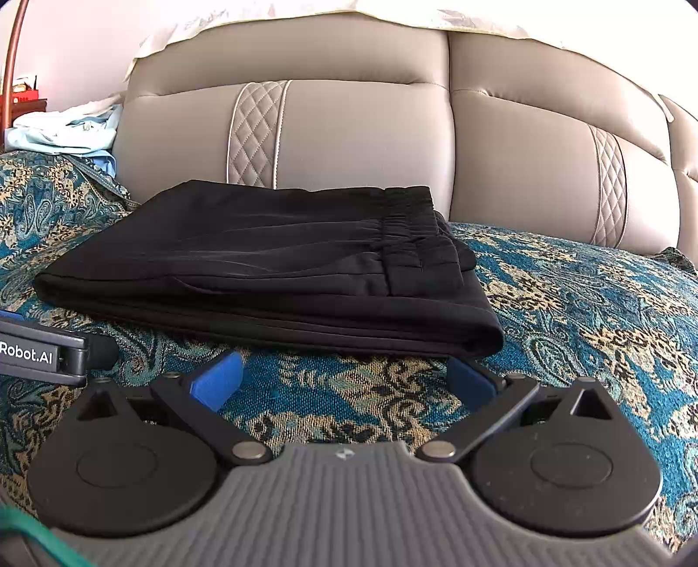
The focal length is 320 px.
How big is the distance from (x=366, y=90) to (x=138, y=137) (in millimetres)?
451

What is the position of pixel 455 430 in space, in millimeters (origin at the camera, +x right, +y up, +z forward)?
(24, -34, 62)

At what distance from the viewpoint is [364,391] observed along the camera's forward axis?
0.14 m

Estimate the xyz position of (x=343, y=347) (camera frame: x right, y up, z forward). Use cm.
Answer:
(-0.1, -3.5, 15.9)

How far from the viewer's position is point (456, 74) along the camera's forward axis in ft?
1.67

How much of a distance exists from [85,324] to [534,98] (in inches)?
28.91

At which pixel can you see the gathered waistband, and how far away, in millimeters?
(402, 218), 255 millimeters

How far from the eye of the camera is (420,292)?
0.575ft

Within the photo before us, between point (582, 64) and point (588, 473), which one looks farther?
point (582, 64)

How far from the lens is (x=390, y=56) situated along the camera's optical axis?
491 mm

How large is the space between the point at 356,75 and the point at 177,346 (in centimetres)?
54.4

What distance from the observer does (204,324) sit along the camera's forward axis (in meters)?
0.16

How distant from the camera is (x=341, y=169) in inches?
19.41

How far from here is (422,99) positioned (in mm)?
491

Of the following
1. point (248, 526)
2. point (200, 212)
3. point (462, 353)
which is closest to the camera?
point (248, 526)

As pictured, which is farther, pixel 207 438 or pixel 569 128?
pixel 569 128

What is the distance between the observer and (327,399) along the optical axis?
0.452ft

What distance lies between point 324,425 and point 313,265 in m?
0.09
